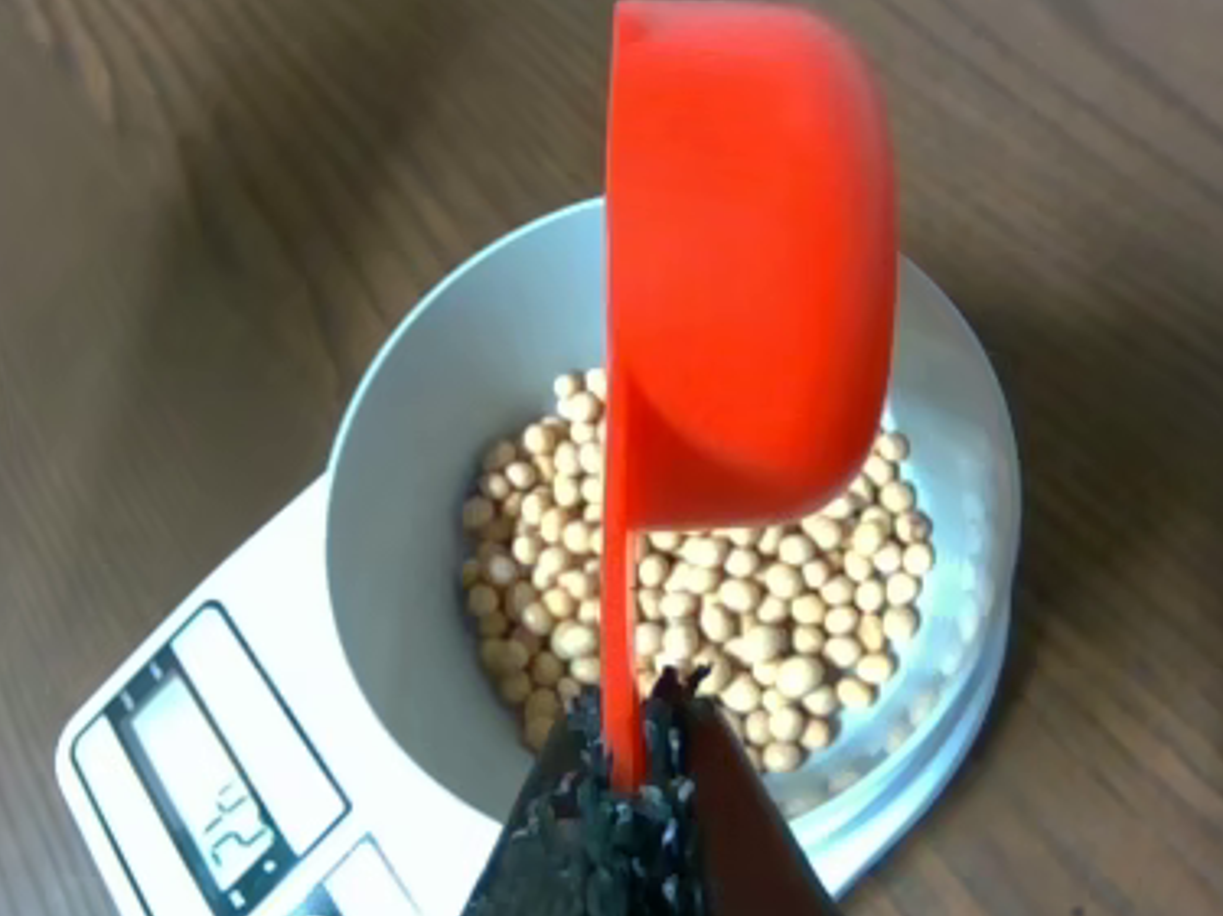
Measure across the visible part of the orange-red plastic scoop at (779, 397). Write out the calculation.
Actual size ≈ 2.7 cm
Endpoints: (607, 395), (881, 399)
Size in pixels = √((881 - 607)² + (399 - 395)²) = 274 px
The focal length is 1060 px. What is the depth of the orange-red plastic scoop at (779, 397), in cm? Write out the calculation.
Depth = focal length · actual size / size in pixels = 1060 · 2.7 / 274 = 10.4 cm
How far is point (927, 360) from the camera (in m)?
0.182
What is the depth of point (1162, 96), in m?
0.281
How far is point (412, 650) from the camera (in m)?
0.197
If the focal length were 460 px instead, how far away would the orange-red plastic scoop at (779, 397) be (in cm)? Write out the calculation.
Depth = focal length · actual size / size in pixels = 460 · 2.7 / 274 = 4.5 cm
